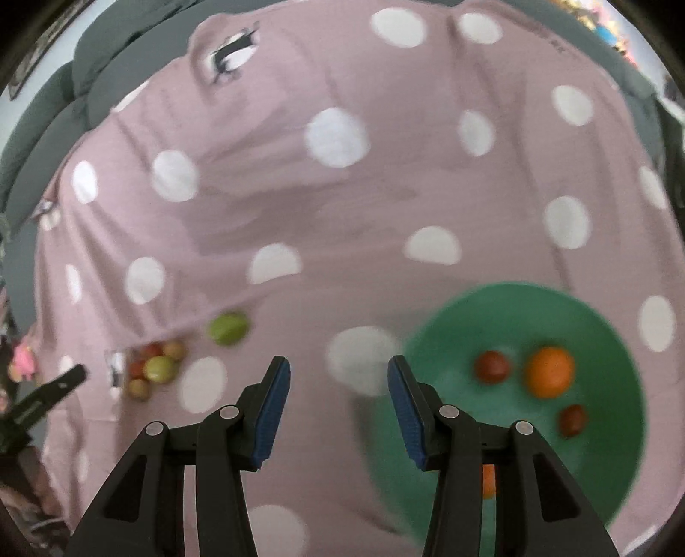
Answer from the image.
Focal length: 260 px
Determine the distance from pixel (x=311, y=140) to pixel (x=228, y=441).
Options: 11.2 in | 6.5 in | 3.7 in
11.2 in
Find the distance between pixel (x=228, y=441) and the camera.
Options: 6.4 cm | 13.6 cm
6.4 cm
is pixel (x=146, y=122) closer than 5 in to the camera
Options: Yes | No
No
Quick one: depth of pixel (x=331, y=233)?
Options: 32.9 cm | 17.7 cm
32.9 cm
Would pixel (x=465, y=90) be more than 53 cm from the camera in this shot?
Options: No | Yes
No
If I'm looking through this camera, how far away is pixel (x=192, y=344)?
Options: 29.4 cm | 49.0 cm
29.4 cm
